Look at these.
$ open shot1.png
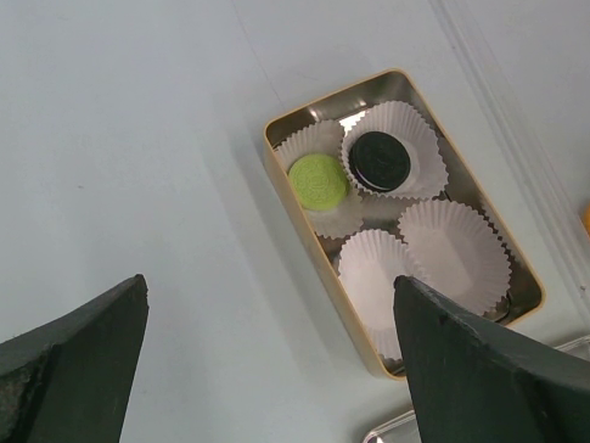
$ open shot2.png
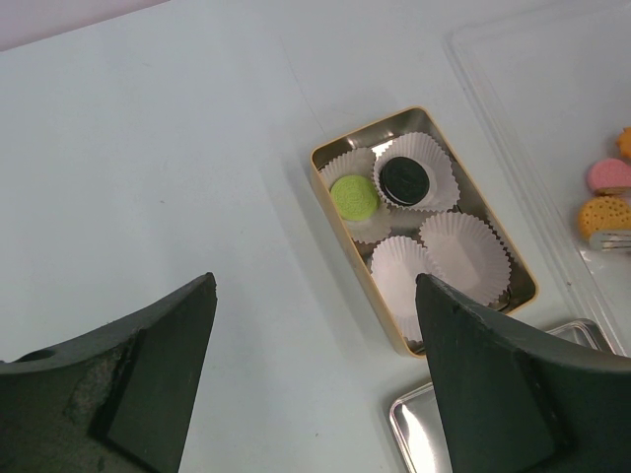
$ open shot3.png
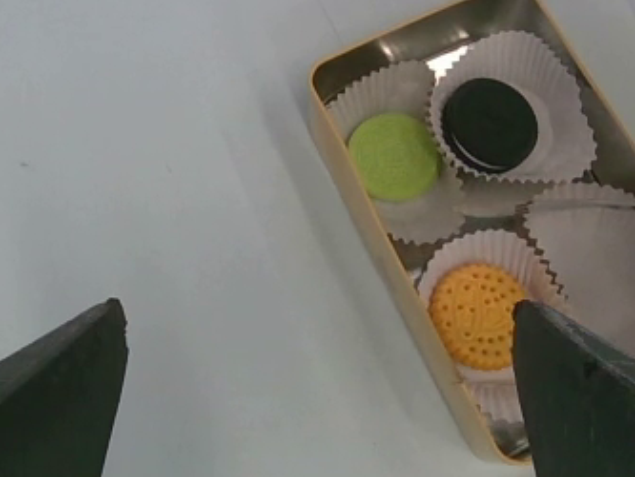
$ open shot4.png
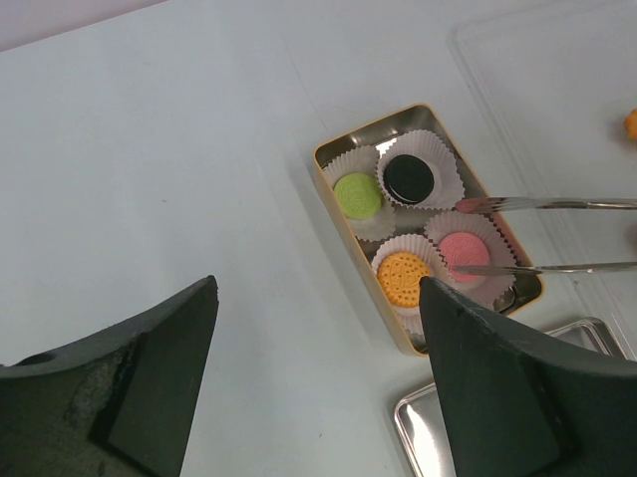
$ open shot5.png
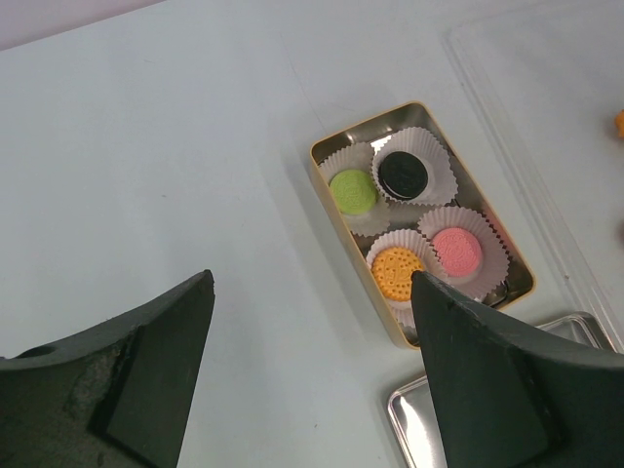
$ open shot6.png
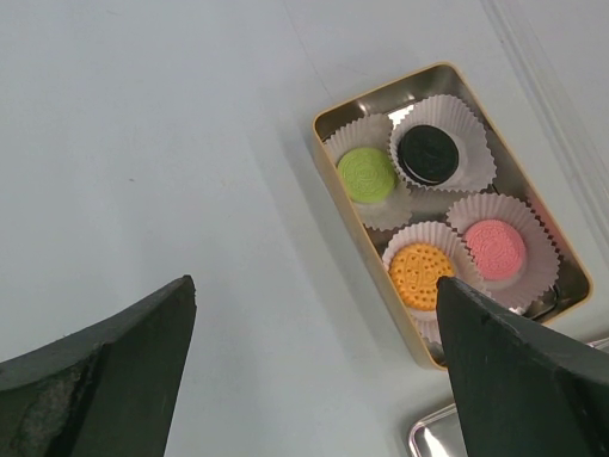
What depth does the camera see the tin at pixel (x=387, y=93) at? 13.4 inches
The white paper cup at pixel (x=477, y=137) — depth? 13.1 inches
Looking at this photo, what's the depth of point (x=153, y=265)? 13.7 inches
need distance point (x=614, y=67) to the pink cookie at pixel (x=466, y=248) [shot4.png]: 10.6 inches
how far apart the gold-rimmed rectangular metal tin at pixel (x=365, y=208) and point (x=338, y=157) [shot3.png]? 1.1 inches
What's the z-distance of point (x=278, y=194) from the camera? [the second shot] 14.5 inches
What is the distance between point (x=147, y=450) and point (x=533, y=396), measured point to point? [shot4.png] 3.3 inches
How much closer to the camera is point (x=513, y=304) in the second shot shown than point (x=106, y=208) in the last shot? 2.4 inches
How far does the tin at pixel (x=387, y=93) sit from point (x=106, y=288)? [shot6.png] 9.9 inches
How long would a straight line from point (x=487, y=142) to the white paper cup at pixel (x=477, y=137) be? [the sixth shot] 0.4 inches
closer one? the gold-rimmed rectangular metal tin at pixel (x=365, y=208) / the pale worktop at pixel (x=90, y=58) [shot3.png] the gold-rimmed rectangular metal tin
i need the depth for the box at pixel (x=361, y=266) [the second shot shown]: 12.3 inches
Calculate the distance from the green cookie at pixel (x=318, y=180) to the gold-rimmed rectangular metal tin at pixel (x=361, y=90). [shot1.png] 2.9 inches
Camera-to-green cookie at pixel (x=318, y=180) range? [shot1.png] 14.0 inches
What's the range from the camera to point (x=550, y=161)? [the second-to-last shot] 14.6 inches
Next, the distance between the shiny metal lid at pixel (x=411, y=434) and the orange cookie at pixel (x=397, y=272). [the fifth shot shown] 5.1 inches
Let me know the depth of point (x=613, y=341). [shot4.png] 12.5 inches
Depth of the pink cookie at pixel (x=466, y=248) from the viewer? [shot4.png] 13.2 inches
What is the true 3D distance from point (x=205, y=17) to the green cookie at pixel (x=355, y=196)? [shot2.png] 10.8 inches
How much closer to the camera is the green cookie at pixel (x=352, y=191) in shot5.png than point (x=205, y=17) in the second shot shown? 2.9 inches
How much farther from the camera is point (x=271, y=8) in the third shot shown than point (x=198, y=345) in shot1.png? 2.4 inches
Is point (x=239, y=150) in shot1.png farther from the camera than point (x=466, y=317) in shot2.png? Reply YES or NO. YES
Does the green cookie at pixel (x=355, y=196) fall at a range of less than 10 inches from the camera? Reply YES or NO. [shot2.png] NO
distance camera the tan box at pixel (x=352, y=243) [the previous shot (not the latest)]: 12.3 inches
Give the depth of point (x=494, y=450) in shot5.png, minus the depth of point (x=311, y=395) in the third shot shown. -10.0 inches
